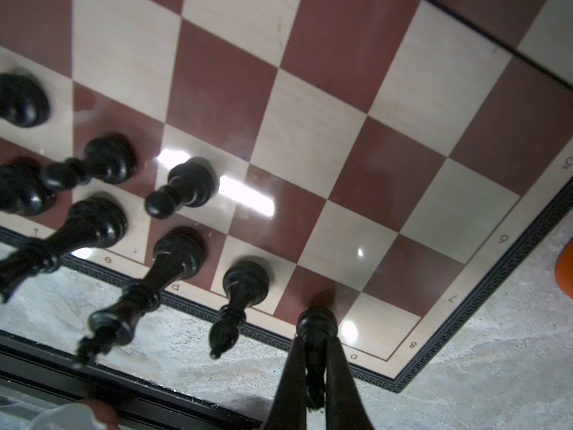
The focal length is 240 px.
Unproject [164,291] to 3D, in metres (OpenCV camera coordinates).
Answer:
(-0.056, 0.033, 0.122)

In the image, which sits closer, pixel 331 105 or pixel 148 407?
pixel 331 105

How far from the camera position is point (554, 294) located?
4.14 inches

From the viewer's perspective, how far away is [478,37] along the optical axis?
0.062 m

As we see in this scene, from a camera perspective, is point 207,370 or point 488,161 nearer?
point 488,161

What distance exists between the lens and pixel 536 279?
104mm

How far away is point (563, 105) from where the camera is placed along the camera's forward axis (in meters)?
0.064

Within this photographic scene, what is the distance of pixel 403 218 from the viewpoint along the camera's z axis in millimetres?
87

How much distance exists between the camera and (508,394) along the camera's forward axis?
0.450ft

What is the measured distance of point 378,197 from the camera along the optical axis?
86mm

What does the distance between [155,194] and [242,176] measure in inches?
1.11

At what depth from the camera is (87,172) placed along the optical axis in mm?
83

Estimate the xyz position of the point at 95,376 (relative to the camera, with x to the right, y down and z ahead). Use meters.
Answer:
(-0.131, 0.106, 0.189)

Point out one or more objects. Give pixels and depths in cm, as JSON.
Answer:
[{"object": "square chessboard", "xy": [334, 148], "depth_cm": 8.2}, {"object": "small glossy black plastic chessman", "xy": [317, 324], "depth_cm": 9.6}]

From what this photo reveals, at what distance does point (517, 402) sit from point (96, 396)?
28.9 centimetres

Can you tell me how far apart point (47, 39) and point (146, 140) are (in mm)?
37

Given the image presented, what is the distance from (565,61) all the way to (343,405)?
0.110 meters

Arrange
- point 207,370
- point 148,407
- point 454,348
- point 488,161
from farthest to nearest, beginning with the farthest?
1. point 148,407
2. point 207,370
3. point 454,348
4. point 488,161
